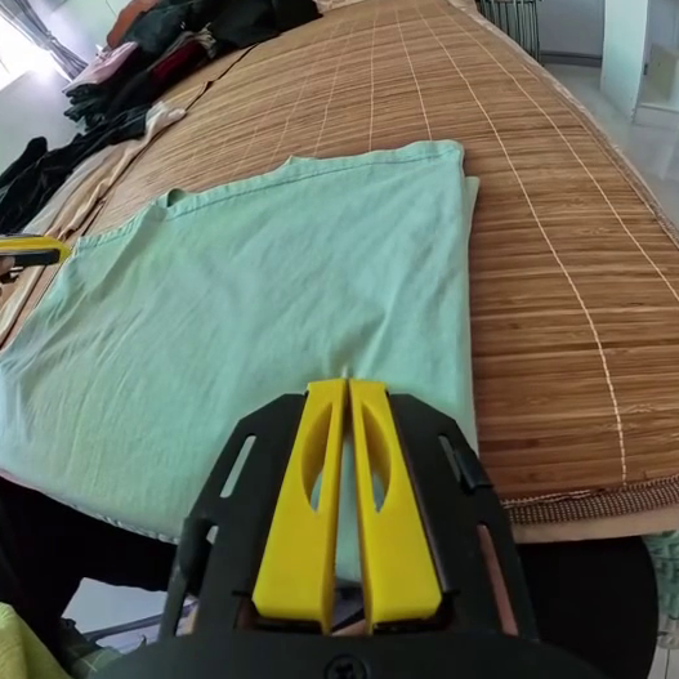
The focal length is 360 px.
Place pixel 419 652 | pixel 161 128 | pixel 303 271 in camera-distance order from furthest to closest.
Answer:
pixel 161 128 → pixel 303 271 → pixel 419 652

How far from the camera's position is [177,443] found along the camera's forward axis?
20.4 cm

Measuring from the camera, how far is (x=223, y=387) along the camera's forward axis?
0.213 meters

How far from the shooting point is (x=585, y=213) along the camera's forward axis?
0.795 feet

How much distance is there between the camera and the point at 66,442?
24.7cm

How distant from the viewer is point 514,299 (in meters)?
0.201

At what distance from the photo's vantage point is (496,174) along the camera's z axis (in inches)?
11.85

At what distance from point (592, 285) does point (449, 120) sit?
299 millimetres

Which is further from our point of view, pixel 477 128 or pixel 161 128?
pixel 161 128

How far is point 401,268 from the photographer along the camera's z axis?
0.219m

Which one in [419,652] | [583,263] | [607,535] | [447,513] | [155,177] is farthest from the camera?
[155,177]

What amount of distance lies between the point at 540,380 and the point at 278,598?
159 millimetres

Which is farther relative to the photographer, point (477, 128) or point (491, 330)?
point (477, 128)

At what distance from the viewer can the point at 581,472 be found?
136 millimetres

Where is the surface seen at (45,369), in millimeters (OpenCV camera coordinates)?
(-328, 19, 326)

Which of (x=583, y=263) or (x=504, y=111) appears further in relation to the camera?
(x=504, y=111)

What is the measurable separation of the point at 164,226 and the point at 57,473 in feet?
1.061

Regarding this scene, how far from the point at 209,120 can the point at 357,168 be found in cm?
53.5

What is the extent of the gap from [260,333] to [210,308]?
74 millimetres

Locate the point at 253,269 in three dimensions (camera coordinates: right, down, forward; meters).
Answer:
(-0.072, -0.060, 0.299)

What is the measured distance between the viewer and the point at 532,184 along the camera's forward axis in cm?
27.9

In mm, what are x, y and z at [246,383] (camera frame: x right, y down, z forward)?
(-55, 25, 207)

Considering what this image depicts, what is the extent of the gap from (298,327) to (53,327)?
38.6cm
